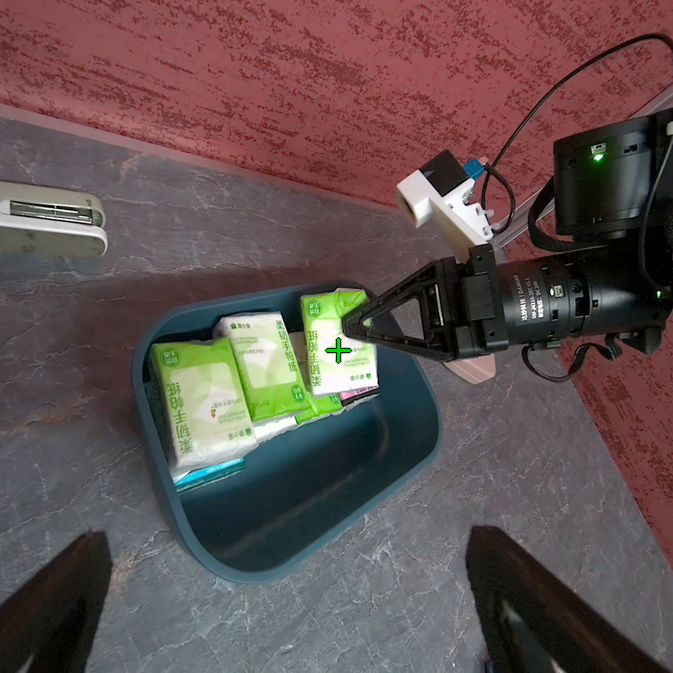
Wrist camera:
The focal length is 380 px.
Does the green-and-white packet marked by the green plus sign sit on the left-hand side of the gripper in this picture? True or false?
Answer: false
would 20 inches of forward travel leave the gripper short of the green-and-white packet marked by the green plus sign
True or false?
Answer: false
